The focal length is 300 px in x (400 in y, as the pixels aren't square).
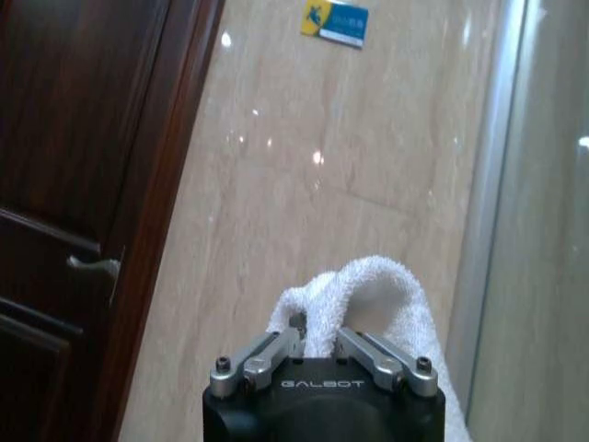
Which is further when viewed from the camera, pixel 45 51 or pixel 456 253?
pixel 45 51

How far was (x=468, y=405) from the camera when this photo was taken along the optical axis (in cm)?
44.3

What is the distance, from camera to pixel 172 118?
1.827 feet

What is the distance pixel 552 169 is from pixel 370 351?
51.8 centimetres

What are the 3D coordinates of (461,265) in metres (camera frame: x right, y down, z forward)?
(0.274, 0.048, 0.500)

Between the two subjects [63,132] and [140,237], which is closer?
[140,237]

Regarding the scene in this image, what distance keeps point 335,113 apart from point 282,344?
460 millimetres

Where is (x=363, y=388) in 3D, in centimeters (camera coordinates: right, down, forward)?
(2.7, 5.1, 12.6)

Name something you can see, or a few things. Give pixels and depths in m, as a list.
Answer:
- towel (367, 295): 0.184 m

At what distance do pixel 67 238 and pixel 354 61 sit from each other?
682 mm

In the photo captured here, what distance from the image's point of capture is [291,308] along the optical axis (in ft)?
0.668

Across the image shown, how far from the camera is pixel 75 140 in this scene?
0.688m

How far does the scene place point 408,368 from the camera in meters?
0.131

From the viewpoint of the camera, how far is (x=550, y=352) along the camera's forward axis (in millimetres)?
459

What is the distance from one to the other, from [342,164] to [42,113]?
2.343ft

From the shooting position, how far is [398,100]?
21.63 inches

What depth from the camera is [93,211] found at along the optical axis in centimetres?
66.7
